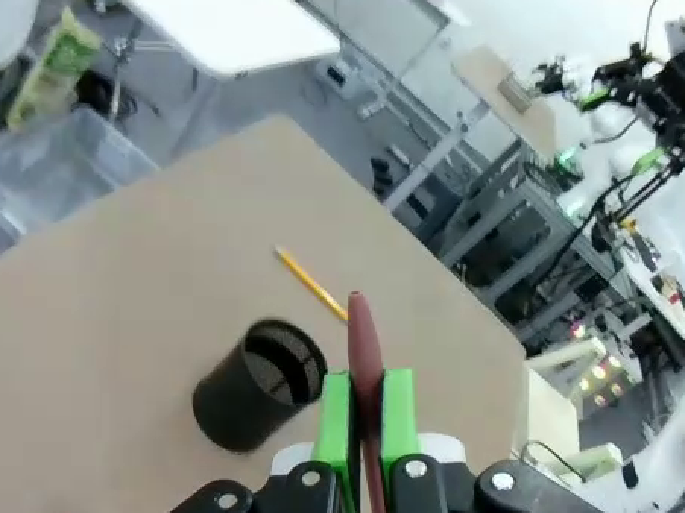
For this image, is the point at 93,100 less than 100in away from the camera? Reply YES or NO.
YES.
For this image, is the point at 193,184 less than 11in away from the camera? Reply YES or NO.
NO.
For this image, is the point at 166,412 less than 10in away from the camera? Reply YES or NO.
NO.
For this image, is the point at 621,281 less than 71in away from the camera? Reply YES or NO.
NO.
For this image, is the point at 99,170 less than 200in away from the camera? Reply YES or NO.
YES.
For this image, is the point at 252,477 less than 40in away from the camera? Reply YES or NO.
YES.
